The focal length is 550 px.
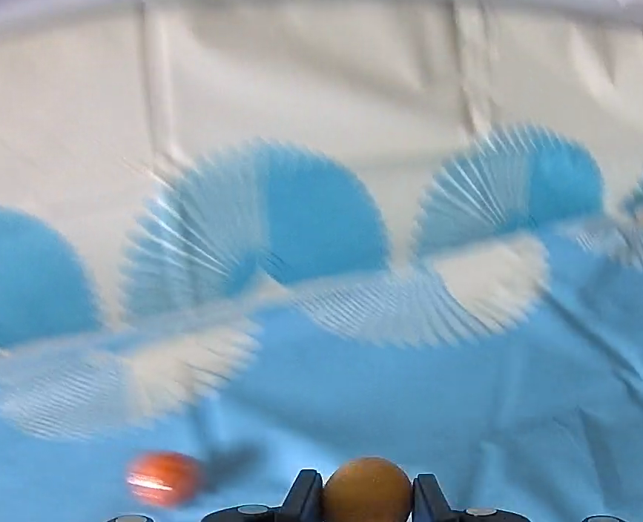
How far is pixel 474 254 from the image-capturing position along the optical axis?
53.4cm

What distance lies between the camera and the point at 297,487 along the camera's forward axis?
0.385ft

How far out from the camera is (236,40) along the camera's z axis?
48.7 cm

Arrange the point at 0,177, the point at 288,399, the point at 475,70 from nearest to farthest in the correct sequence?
the point at 288,399 → the point at 0,177 → the point at 475,70

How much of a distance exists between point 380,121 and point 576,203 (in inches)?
9.83

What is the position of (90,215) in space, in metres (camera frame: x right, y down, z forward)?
(-0.210, -0.047, 0.477)

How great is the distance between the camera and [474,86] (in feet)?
1.803

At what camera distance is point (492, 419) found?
331 mm

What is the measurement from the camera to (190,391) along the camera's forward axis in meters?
0.409

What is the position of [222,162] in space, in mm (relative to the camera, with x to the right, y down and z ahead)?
(-91, -92, 500)

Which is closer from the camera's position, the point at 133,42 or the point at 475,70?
the point at 133,42

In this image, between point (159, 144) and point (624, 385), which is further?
point (159, 144)

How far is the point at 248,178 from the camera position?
507 millimetres

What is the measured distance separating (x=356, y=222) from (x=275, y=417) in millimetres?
235

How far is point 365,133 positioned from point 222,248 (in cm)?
17.3

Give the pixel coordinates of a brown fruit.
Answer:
[368, 503]

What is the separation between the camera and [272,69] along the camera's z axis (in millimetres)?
499

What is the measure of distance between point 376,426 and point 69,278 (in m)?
0.316
